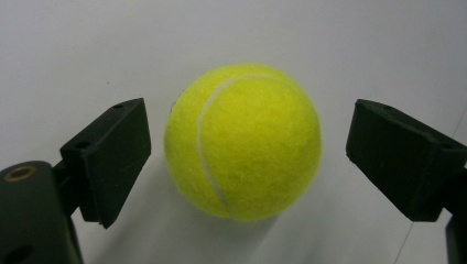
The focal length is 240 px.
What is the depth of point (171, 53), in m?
0.152
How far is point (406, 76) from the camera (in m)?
0.190
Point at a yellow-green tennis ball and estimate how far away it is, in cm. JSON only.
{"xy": [242, 135], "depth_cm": 7.4}
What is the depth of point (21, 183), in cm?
5.9
